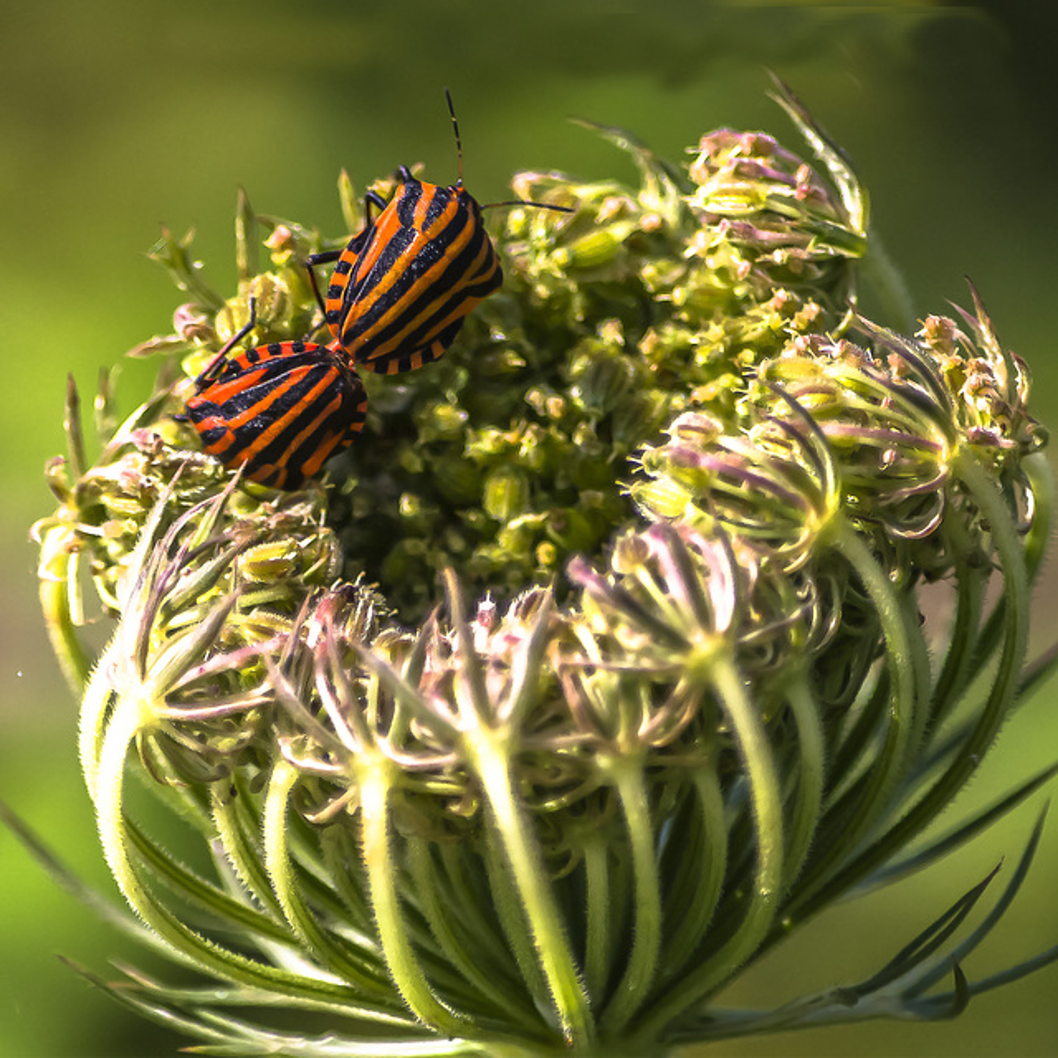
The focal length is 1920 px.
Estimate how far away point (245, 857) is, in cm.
8.9
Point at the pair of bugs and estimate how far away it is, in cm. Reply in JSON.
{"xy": [366, 333], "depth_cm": 9.5}
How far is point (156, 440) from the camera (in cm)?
9.5
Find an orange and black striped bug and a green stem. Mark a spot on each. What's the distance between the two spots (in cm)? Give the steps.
Orange and black striped bug: at (412, 273), depth ≈ 9.5 cm
Green stem: at (992, 701), depth ≈ 9.0 cm
Difference in the image plane ≈ 3.4 cm
Depth difference = 9.5 - 9.0 = 0.5 cm
Distance = √(difference in the image plane² + depth difference²) = √(3.4² + 0.5²) = 3.4 cm
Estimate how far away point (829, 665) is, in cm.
8.7
